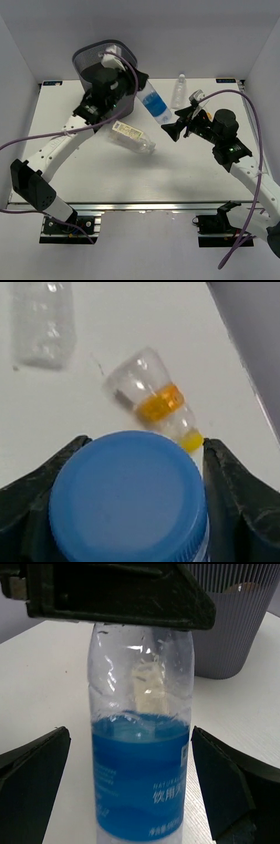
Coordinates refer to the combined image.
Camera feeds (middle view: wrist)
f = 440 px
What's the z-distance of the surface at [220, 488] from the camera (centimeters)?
9.9 centimeters
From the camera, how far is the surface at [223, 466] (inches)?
4.4 inches
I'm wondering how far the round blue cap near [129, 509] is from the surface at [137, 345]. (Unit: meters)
0.533 meters
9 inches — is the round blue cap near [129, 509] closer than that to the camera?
Yes
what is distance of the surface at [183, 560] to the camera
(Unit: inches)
3.8 inches
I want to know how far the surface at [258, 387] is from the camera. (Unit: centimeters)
78.5 centimeters
